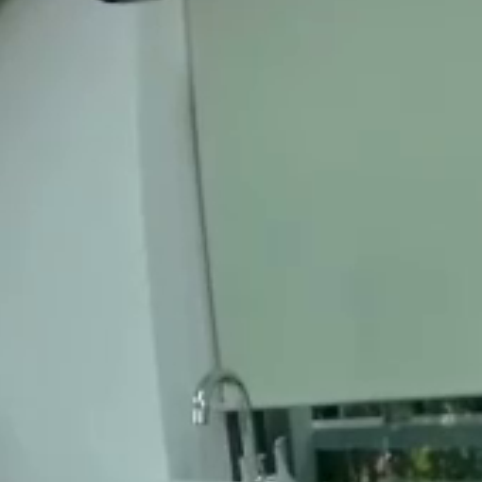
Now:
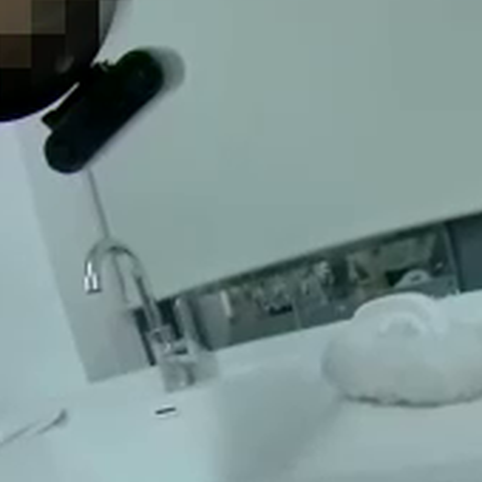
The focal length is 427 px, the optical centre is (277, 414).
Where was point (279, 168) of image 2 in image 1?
[395, 308]
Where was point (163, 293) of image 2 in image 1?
[259, 405]
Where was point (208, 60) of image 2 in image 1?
[340, 184]
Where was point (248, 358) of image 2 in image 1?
out of view
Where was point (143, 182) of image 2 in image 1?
[257, 292]
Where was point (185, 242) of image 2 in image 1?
[289, 360]
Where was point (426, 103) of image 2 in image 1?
out of view
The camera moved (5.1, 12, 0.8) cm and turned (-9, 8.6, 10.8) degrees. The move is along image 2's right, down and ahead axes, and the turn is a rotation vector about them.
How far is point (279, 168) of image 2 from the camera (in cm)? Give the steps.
Match in image 1: (395, 308)
Lens distortion: too large to triangulate
Estimated depth ≈ 75.3 cm
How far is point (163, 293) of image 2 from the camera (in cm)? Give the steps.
Match in image 1: (259, 405)
Lens distortion: too large to triangulate
Estimated depth ≈ 91.5 cm
